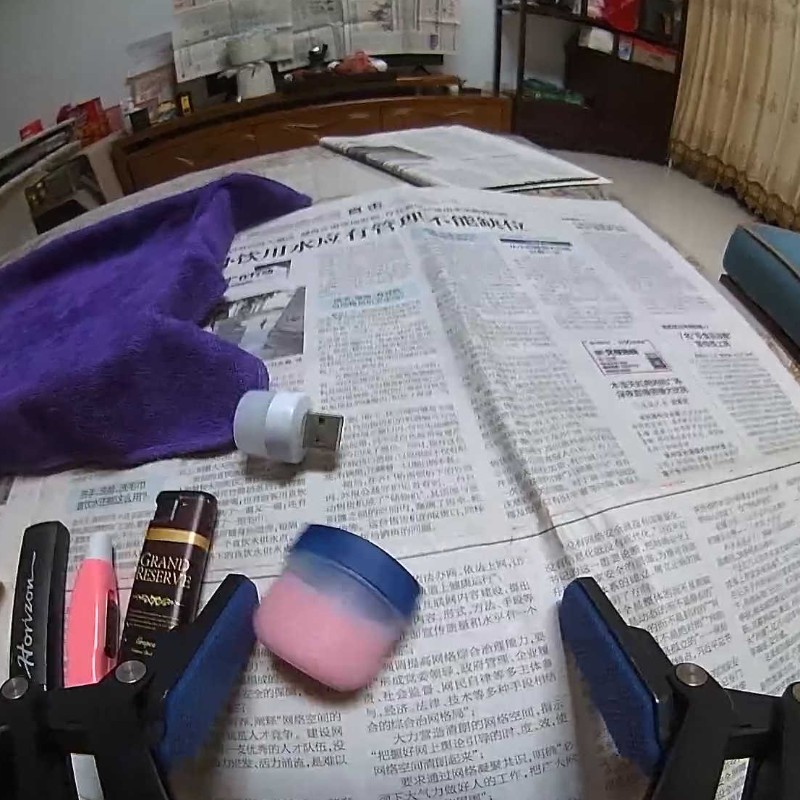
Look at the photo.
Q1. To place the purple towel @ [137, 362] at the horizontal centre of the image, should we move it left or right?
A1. right

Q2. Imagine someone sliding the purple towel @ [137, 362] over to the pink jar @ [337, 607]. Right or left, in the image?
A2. right

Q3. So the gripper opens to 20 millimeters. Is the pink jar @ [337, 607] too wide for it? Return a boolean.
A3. true

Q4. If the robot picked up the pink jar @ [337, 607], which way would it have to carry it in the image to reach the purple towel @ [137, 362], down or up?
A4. up

